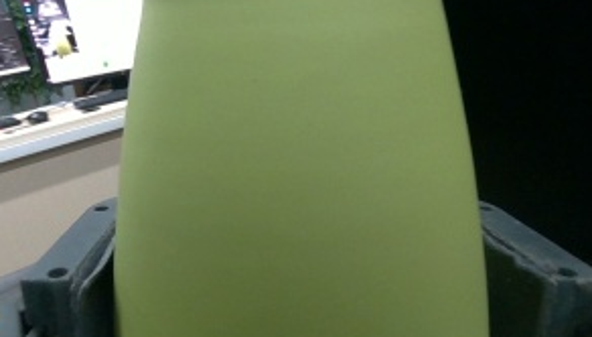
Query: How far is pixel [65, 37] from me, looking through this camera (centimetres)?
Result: 169.0 centimetres
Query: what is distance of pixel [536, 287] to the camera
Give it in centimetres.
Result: 7.4 centimetres
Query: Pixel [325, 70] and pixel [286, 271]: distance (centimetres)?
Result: 2.6 centimetres
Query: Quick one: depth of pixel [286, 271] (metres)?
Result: 0.057 metres
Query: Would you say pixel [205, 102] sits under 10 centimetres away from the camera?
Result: Yes
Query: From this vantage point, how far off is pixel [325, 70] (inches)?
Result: 2.2 inches
